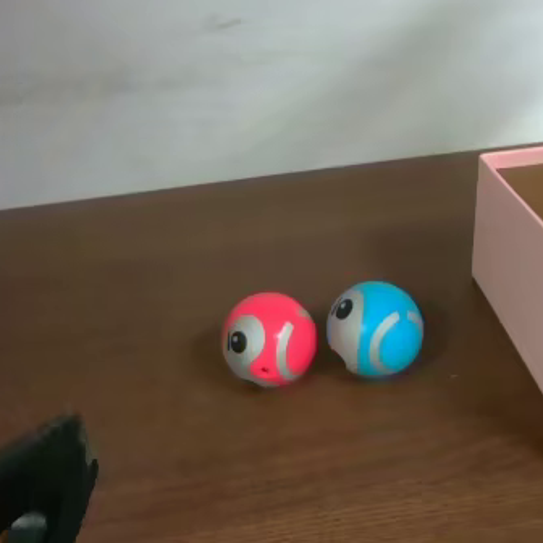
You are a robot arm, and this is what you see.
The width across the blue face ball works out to 6 cm.
